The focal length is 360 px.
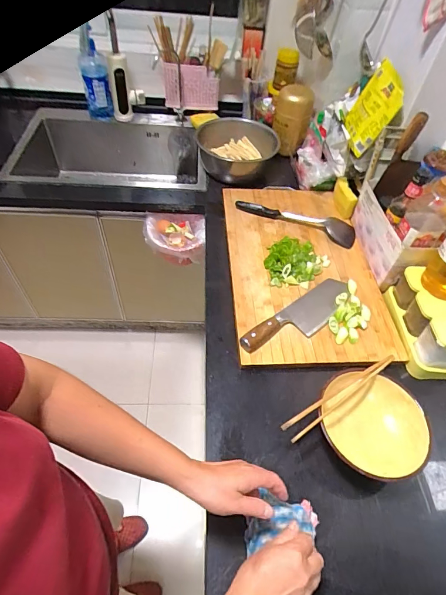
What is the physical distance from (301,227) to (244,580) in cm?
72.8

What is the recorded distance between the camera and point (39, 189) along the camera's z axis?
100.9cm

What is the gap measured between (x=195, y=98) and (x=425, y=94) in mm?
668

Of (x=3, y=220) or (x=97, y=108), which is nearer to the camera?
(x=97, y=108)

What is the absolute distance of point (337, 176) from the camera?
3.120 ft

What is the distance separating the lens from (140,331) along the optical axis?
4.979 feet

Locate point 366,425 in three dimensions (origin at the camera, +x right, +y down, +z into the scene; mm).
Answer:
(245, 218, 610)

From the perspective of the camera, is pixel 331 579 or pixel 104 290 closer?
pixel 331 579

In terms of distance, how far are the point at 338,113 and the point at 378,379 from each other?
0.651m

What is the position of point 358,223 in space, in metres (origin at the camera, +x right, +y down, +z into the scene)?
(0.337, -0.183, 0.887)

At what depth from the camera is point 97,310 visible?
4.629 feet

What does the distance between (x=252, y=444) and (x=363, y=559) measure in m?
0.223

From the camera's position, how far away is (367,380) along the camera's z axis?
61.9 cm

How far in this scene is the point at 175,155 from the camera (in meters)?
1.203

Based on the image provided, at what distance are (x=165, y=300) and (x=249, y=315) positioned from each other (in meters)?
0.716

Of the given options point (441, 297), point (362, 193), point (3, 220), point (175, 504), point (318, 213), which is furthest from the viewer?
point (3, 220)

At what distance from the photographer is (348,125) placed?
89.4 cm

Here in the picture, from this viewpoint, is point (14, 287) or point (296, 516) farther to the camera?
point (14, 287)

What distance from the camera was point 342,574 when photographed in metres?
0.510

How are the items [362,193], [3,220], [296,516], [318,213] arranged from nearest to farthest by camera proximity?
[296,516] < [362,193] < [318,213] < [3,220]

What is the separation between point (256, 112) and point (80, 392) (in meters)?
1.031

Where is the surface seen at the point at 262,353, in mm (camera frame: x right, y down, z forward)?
(74, 107, 681)

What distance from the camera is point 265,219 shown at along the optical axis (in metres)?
0.918
